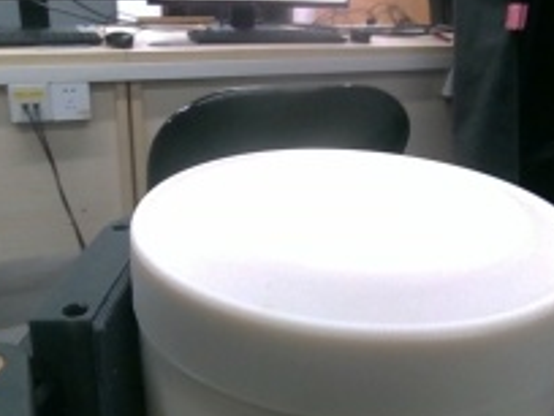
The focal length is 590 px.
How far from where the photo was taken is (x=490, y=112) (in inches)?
55.71

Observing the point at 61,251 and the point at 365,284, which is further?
the point at 61,251

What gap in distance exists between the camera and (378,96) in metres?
0.988

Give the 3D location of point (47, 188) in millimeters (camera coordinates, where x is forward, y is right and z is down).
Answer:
(1405, -543, -45)

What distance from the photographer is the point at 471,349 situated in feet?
0.196

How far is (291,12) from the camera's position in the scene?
1.824 meters

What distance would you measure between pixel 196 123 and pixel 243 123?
72 mm

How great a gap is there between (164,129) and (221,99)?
0.104 m

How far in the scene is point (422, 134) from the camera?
69.81 inches

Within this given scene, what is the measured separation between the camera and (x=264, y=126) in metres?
0.949

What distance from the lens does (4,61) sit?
1274 mm

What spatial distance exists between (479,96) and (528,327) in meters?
1.462

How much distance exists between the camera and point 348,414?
2.39 inches

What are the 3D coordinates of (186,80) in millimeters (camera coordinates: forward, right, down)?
(1442, -220, -310)

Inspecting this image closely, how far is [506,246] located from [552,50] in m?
1.500

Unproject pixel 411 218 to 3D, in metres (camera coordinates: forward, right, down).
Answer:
(0.084, 0.019, 0.002)

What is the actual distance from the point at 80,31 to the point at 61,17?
13.7 centimetres

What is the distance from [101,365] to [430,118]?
1777 millimetres

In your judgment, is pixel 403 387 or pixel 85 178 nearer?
pixel 403 387

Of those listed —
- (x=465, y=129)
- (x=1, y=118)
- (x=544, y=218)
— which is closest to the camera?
(x=544, y=218)

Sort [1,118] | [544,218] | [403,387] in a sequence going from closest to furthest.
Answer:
[403,387], [544,218], [1,118]

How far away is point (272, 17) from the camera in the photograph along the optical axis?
1833mm

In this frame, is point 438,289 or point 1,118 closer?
point 438,289
